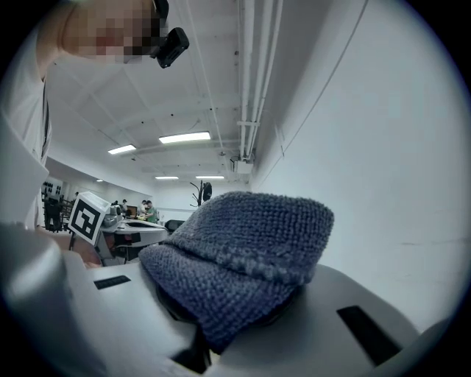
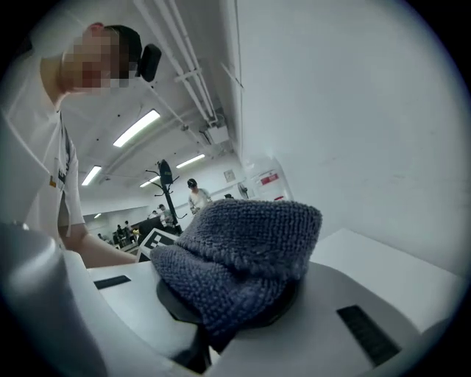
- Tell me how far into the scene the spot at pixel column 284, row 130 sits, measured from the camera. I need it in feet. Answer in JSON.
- {"result_ft": 2.3}
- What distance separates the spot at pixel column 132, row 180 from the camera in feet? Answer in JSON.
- {"result_ft": 13.9}
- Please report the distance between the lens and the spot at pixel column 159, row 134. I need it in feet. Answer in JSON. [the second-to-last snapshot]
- {"result_ft": 9.9}
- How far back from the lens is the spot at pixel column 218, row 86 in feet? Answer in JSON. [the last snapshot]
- {"result_ft": 6.0}
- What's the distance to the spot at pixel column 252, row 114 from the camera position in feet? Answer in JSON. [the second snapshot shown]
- {"result_ft": 3.9}
